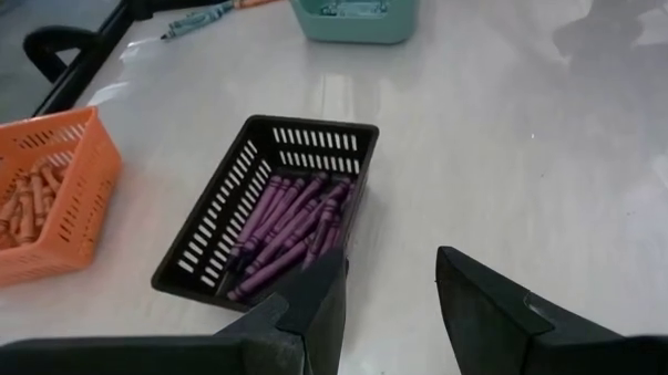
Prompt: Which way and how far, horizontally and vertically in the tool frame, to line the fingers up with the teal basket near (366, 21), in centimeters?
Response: Move 0.2 centimeters left and 11.1 centimeters up.

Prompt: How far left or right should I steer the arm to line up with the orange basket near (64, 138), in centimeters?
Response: Looks like 29.2 centimeters left.

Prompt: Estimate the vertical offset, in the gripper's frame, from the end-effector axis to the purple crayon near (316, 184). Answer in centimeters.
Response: Move 3.6 centimeters down.

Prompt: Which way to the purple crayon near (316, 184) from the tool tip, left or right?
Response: I'm going with left.

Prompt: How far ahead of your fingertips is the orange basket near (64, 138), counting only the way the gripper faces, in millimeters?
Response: Looks like 243 millimeters.

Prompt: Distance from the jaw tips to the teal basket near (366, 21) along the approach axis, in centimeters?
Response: Looks like 36.4 centimeters.

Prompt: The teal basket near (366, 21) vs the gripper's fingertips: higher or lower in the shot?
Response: The teal basket near (366, 21) is higher in the shot.

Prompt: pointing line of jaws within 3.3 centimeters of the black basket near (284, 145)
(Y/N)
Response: N

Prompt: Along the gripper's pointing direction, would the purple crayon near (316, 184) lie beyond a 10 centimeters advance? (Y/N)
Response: Y

